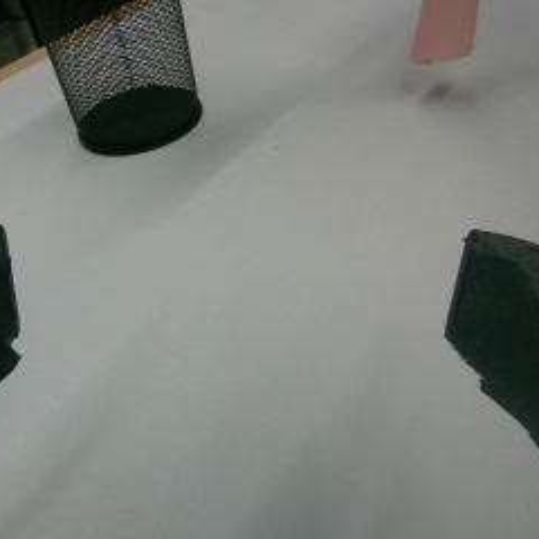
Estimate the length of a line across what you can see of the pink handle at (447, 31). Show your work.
Actual size ≈ 3.0 cm
Edges: (416, 31), (474, 31)
Size in the image = 474 - 416 = 58 px
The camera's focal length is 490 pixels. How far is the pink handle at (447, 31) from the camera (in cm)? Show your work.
Distance from the camera = focal length * actual size / size in the image = 490 * 3.0 / 58 = 25.3 cm
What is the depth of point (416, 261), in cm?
19.4
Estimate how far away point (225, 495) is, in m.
0.143
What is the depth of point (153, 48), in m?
0.272
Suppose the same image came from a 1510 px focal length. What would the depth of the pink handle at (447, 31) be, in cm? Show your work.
Distance from the camera = focal length * actual size / size in the image = 1510 * 3.0 / 58 = 78.1 cm
